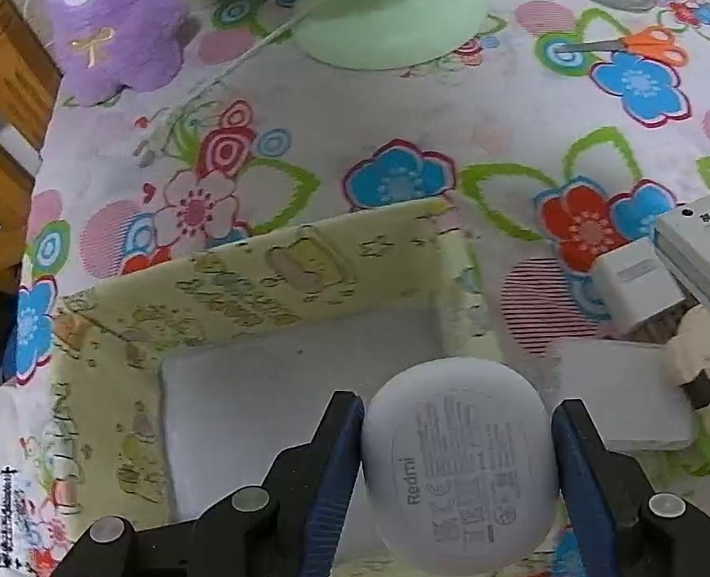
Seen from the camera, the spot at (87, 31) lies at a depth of 33.3 cm.
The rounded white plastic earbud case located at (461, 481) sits 10.0 cm from the camera.
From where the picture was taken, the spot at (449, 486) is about 10.0 cm away.
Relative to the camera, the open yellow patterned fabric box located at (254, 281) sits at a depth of 22.1 cm.
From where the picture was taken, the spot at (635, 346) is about 22.9 cm away.
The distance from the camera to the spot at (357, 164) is 33.3 cm.
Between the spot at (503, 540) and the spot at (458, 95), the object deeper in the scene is the spot at (458, 95).
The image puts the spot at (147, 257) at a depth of 33.5 cm.
